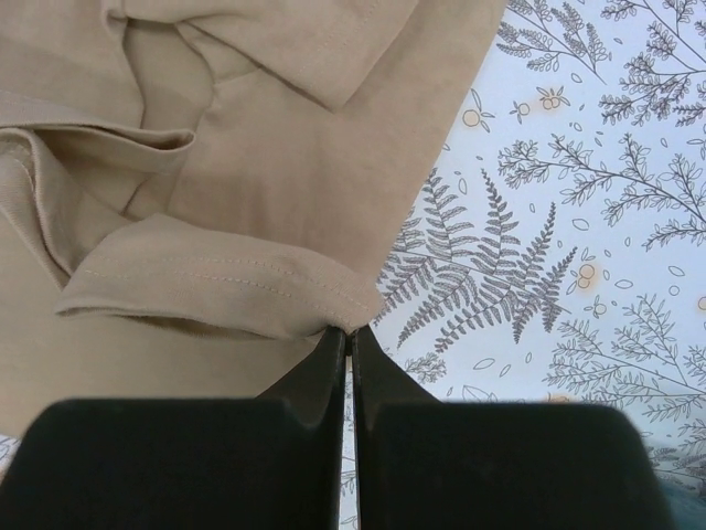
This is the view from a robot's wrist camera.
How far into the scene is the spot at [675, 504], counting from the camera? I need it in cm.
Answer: About 25.6 centimetres.
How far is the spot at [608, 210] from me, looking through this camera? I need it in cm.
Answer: About 23.1 centimetres.
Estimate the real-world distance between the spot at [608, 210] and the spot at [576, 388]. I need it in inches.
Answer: About 4.1 inches.
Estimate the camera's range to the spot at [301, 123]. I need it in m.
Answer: About 0.205 metres.
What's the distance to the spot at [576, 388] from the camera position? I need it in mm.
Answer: About 251 millimetres.
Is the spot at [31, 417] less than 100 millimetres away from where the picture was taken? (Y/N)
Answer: N.
